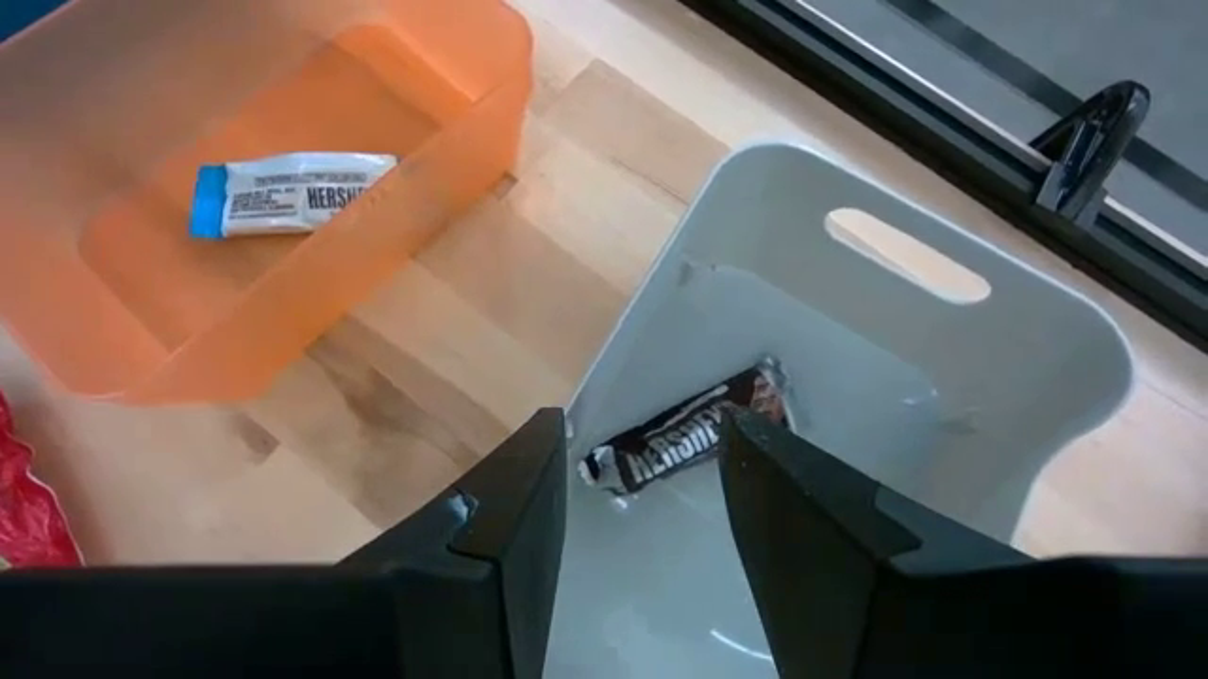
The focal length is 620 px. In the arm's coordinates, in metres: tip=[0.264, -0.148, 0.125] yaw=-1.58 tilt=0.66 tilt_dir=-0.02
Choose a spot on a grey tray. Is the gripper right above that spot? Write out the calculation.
Grey tray: pixel (1057, 378)
Where the gripper would land: (629, 482)
Offset right in the image ≈ 0.135 m
Offset up in the image ≈ 0.030 m
Image right, in the arm's axes = (cos(yaw), sin(yaw)) = (cos(-1.58), sin(-1.58)) = (-0.009, -1.000)
Image up, in the arm's axes = (-sin(yaw), cos(yaw)) = (1.000, -0.009)
Move = offset right · image right + offset up · image up = 0.135 · (-0.009, -1.000) + 0.030 · (1.000, -0.009) = (0.029, -0.135) m
New position = tip + move = (0.264, -0.148) + (0.029, -0.135) = (0.293, -0.283) m
Length of the move = √(0.029² + (-0.135)²) = 0.138 m
Lined up (within 0.02 m)? 0.138 ≥ 0.02, so no
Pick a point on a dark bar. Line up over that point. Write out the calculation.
Dark bar: pixel (684, 438)
Where the gripper would land: (629, 482)
Offset right in the image ≈ 0.021 m
Offset up in the image ≈ 0.016 m
Image right, in the arm's axes = (cos(yaw), sin(yaw)) = (cos(-1.58), sin(-1.58)) = (-0.009, -1.000)
Image up, in the arm's axes = (-sin(yaw), cos(yaw)) = (1.000, -0.009)
Move = offset right · image right + offset up · image up = 0.021 · (-0.009, -1.000) + 0.016 · (1.000, -0.009) = (0.016, -0.021) m
New position = tip + move = (0.264, -0.148) + (0.016, -0.021) = (0.280, -0.169) m
Length of the move = √(0.016² + (-0.021)²) = 0.026 m
Lined up before the move (within 0.02 m)? 0.026 ≥ 0.02, so no
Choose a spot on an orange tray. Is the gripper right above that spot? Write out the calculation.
Orange tray: pixel (472, 76)
Where the gripper would land: (629, 482)
Offset right in the image ≈ -0.068 m
Offset up in the image ≈ 0.174 m
Image right, in the arm's axes = (cos(yaw), sin(yaw)) = (cos(-1.58), sin(-1.58)) = (-0.009, -1.000)
Image up, in the arm's axes = (-sin(yaw), cos(yaw)) = (1.000, -0.009)
Move = offset right · image right + offset up · image up = -0.068 · (-0.009, -1.000) + 0.174 · (1.000, -0.009) = (0.175, 0.066) m
New position = tip + move = (0.264, -0.148) + (0.175, 0.066) = (0.439, -0.082) m
Length of the move = √(0.175² + 0.066²) = 0.187 m
Lined up (within 0.02 m)? 0.187 ≥ 0.02, so no
